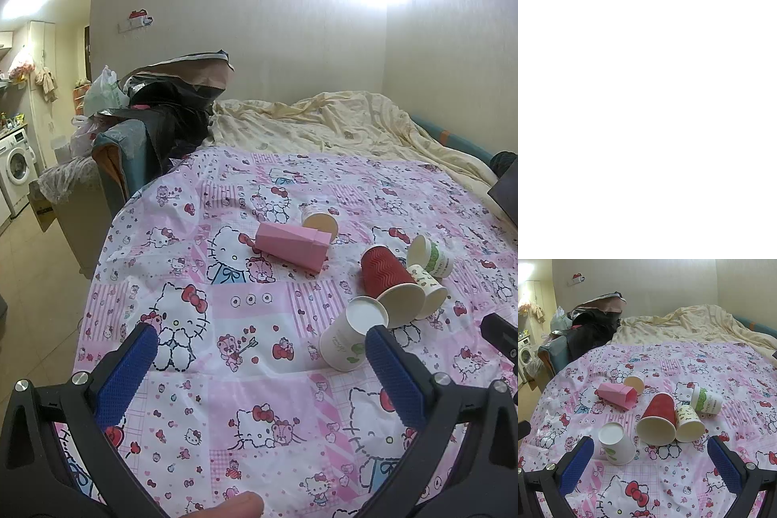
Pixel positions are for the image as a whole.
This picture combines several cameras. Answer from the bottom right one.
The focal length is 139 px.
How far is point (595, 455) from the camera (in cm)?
28.3
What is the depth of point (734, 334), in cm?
93.7
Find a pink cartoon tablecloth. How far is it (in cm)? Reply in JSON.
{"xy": [757, 405], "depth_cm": 34.0}
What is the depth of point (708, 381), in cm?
46.9
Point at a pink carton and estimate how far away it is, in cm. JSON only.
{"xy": [617, 395], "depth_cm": 38.7}
